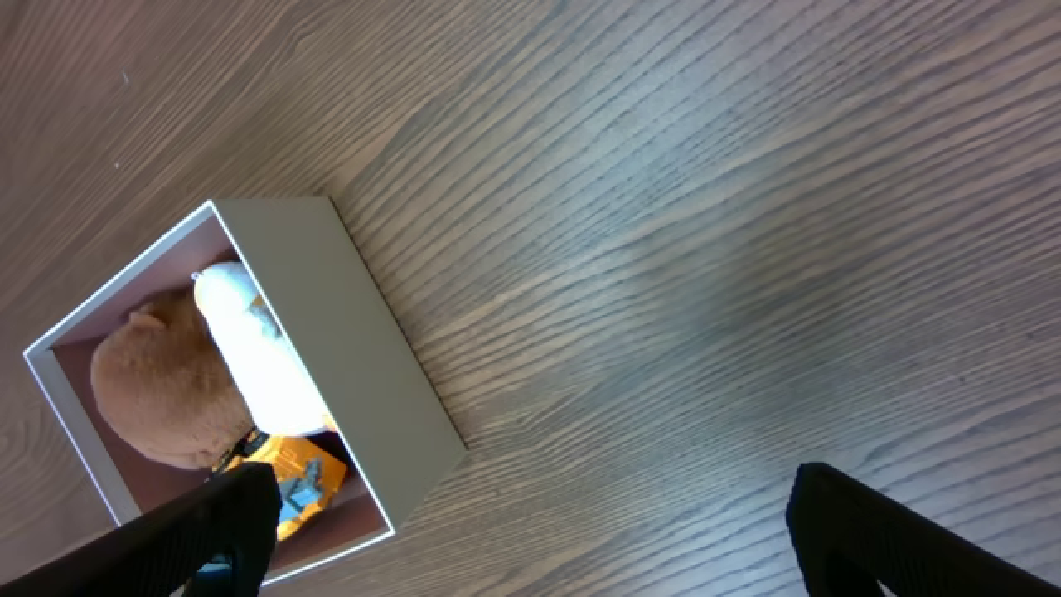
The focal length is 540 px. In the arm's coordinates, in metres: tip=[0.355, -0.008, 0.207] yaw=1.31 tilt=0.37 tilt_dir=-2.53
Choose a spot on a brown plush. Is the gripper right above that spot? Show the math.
Brown plush: at (171, 405)
Spot straight below the gripper: (638, 287)
Gap right in the picture ≈ -0.264 m
Gap up in the picture ≈ -0.074 m
Picture right, in the arm's axes = (cos(yaw), sin(yaw)) = (cos(1.31), sin(1.31)) = (0.258, 0.966)
Picture up, in the arm's axes = (-sin(yaw), cos(yaw)) = (-0.966, 0.258)
Move = gap right × picture right + gap up × picture up = -0.264 × (0.258, 0.966) + (-0.074) × (-0.966, 0.258) = (0.003, -0.274) m
Goal = tip + move = (0.355, -0.008) + (0.003, -0.274) = (0.358, -0.282) m
Length of the move = √(0.003² + (-0.274)²) = 0.274 m
Lined up (within 0.02 m)? 0.274 ≥ 0.02, so no
